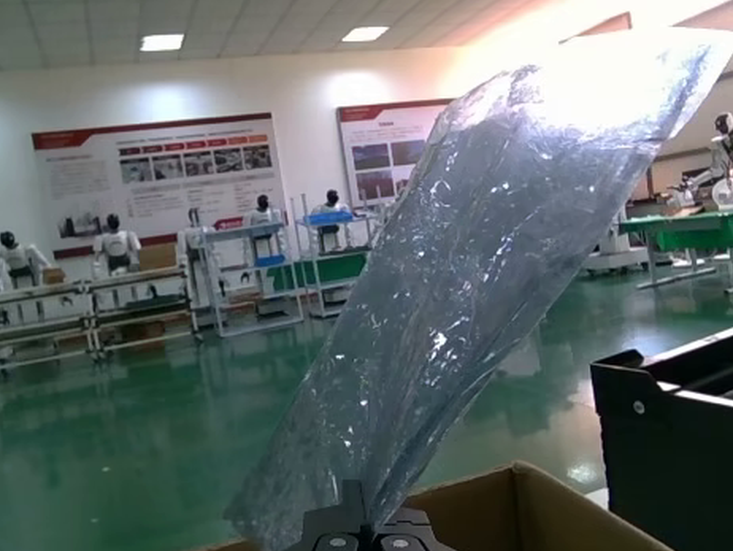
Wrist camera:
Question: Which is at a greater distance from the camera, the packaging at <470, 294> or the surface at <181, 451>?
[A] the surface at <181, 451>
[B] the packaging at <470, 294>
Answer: [A]

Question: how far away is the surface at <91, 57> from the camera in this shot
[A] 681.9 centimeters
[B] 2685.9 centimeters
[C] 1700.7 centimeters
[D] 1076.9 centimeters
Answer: [A]

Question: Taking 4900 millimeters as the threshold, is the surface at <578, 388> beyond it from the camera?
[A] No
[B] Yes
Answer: [A]

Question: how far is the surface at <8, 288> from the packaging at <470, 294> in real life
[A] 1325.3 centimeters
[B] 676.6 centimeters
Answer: [B]

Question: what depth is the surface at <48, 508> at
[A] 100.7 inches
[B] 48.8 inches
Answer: [A]

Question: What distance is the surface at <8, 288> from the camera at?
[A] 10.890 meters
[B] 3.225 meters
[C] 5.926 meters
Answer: [C]

